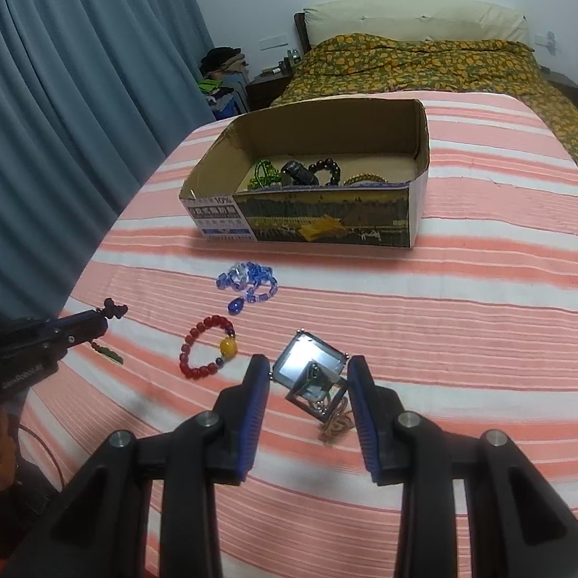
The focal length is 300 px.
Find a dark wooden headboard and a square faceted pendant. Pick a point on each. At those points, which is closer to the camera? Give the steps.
Dark wooden headboard: at (305, 46), depth ≈ 176.1 cm
Square faceted pendant: at (308, 367), depth ≈ 11.9 cm
Depths: 11.9 < 176.1
Answer: square faceted pendant
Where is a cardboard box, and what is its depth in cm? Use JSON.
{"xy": [370, 135], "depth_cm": 39.3}
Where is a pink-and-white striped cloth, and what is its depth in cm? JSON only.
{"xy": [512, 321], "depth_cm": 22.5}
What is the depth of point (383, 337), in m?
0.256
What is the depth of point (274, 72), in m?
2.003
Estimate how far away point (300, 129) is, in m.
0.418
